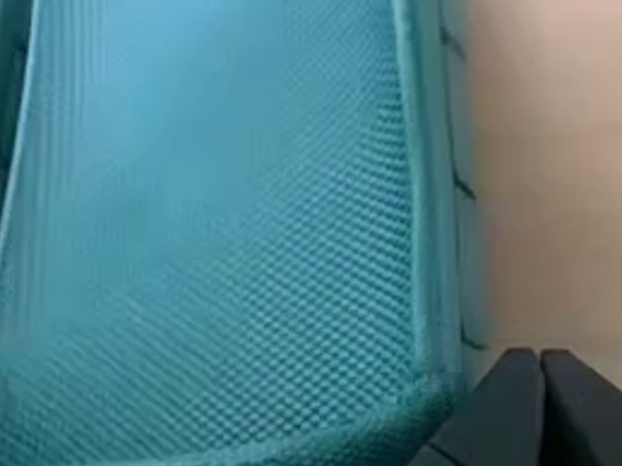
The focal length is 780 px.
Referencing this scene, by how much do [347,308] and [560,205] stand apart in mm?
51

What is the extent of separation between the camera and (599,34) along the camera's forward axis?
0.145 meters

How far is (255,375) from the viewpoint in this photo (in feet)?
0.389

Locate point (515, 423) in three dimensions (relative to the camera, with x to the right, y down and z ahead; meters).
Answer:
(0.020, 0.019, 0.076)

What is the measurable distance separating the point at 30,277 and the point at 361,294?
64 millimetres

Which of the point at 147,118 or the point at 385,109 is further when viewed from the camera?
the point at 147,118

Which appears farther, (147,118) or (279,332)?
(147,118)

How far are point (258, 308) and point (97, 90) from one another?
0.061 metres

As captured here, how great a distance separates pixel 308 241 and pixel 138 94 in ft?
0.165

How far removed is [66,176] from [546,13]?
0.096 meters

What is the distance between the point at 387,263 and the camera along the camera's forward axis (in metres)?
0.116

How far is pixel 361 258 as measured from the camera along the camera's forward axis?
0.119 meters

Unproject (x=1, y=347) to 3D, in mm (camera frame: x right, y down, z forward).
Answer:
(-51, 20, 145)

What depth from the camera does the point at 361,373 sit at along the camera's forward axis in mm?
110

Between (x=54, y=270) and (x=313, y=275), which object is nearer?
(x=313, y=275)

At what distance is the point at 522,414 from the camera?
78 millimetres

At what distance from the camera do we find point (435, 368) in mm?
107

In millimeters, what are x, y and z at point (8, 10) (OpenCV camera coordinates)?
(-59, -45, 173)

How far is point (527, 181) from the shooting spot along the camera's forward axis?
0.476ft

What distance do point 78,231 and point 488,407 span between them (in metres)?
0.091

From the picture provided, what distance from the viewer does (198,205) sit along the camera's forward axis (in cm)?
13.7
